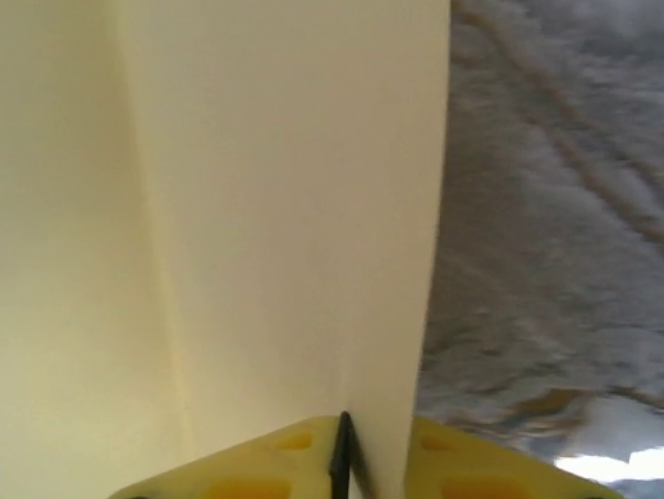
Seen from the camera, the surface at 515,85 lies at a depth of 0.088 metres.
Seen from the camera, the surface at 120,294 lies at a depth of 0.146 metres.
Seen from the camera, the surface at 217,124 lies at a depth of 0.117 metres.
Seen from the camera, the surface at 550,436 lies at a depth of 0.099 metres.
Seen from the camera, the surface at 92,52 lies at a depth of 0.127 metres.
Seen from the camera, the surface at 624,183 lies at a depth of 0.084 metres.
